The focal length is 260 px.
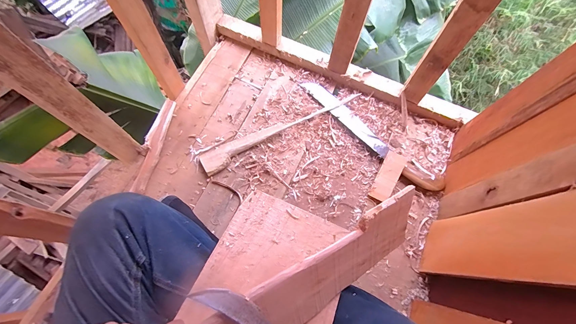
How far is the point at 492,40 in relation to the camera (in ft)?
6.160

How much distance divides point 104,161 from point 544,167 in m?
2.014

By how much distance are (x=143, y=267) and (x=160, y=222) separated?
0.064 m

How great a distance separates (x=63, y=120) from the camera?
44.6 centimetres

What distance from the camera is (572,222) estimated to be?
0.303 m

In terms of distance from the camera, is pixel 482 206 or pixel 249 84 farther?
pixel 249 84

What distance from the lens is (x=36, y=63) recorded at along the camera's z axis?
14.66 inches

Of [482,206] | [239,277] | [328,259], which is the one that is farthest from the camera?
[482,206]

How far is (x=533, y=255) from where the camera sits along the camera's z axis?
33.2 centimetres

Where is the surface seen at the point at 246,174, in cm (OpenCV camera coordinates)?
(-10.1, 3.0, 63.7)

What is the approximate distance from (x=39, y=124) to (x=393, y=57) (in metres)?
1.961

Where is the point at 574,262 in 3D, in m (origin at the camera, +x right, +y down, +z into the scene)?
(0.306, 0.108, 0.283)

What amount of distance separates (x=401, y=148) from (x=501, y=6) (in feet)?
6.042

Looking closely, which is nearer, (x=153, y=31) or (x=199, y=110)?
(x=153, y=31)

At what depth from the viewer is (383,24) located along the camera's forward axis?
49.29 inches

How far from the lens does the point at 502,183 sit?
1.448ft

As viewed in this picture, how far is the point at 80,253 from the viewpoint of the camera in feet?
1.148

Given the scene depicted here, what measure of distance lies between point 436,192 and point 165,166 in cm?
65.1

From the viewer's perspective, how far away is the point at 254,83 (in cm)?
73.0

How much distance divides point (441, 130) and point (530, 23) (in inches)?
74.96

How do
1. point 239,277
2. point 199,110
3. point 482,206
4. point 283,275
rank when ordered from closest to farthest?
point 283,275 → point 239,277 → point 482,206 → point 199,110

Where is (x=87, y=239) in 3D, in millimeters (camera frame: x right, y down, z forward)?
(-264, 102, 349)

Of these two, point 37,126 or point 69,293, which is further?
point 37,126
